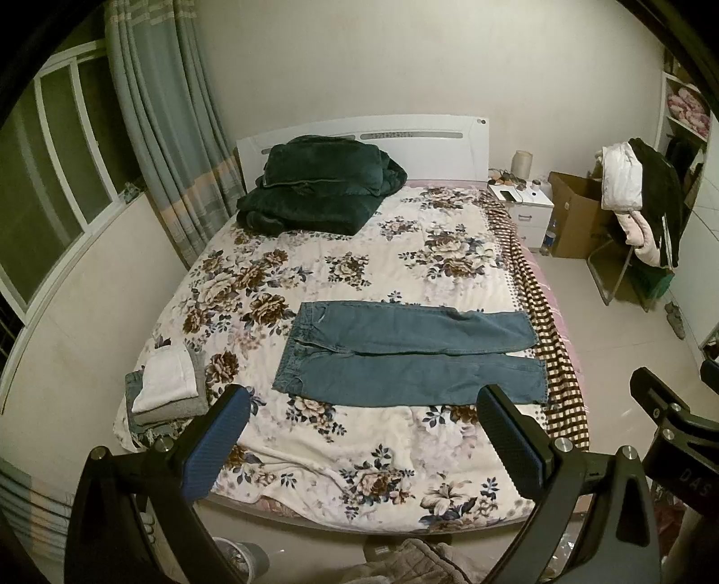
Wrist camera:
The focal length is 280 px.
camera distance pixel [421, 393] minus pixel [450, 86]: -1.8 ft.
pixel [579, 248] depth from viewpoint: 5.4 ft.
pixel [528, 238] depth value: 5.6 ft.
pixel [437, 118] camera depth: 4.8 ft.
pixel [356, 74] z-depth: 4.3 ft.
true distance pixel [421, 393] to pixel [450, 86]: 5.9 ft.
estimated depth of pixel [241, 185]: 6.0 ft.
